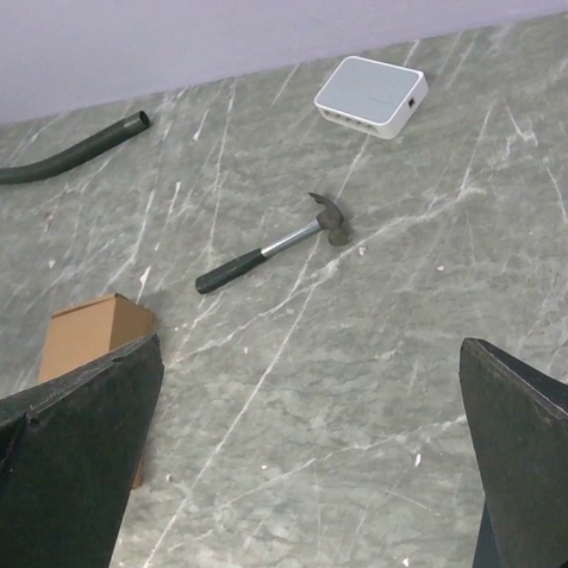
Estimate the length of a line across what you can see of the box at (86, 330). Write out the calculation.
Physical size: about 10.8 cm
Opposite edges: (43, 351), (139, 306)
Apparent size = sqrt((139 - 43)^2 + (351 - 306)^2) = 106 px
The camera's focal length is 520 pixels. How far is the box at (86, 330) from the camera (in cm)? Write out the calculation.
Distance = focal length * physical size / apparent size = 520 * 10.8 / 106 = 53.0 cm
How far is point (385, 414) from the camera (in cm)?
40.0
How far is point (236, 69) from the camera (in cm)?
66.1
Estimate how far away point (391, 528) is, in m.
0.364
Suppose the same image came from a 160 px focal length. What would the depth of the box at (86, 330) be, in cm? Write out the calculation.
Distance = focal length * physical size / apparent size = 160 * 10.8 / 106 = 16.3 cm
